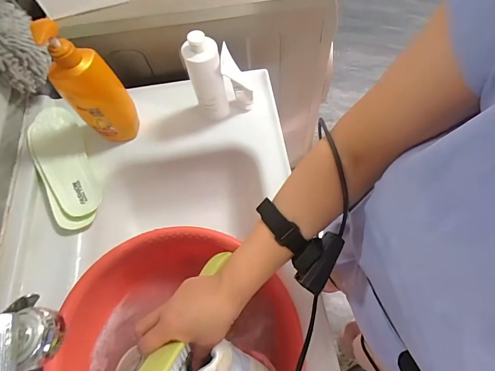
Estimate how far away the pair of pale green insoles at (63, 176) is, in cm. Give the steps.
Edge pixels: (43, 108), (86, 227)
Physical size ≈ 23.6 cm
Size in the image = √((86 − 43)² + (227 − 108)²) = 127 px
Focal length ≈ 320 px
Depth = focal length × physical size / size in the image = 320 × 23.6 / 127 = 59.5 cm
